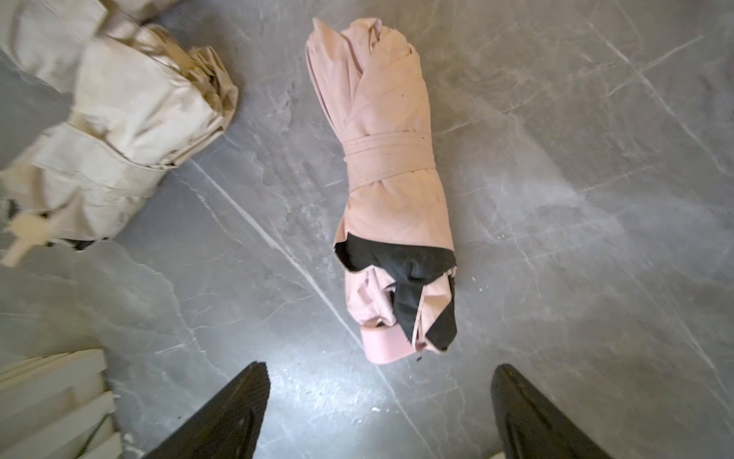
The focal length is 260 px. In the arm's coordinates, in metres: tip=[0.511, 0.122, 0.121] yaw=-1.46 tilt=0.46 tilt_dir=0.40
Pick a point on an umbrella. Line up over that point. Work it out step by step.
Umbrella: pixel (393, 244)
Going straight down, the gripper lands at: (390, 317)
Error right in the picture ~ 0.002 m
Error up in the picture ~ 0.043 m
Picture right, in the arm's axes = (cos(yaw), sin(yaw)) = (cos(-1.46), sin(-1.46)) = (0.111, -0.994)
Picture up, in the arm's axes = (-sin(yaw), cos(yaw)) = (0.994, 0.111)
Move = error right * picture right + error up * picture up = 0.002 * (0.111, -0.994) + 0.043 * (0.994, 0.111) = (0.043, 0.003) m
New position = tip + move = (0.511, 0.122) + (0.043, 0.003) = (0.554, 0.125) m
Length of the move = sqrt(0.043**2 + 0.003**2) = 0.043 m
Lined up already (within 0.02 m)? 0.043 >= 0.02, so no
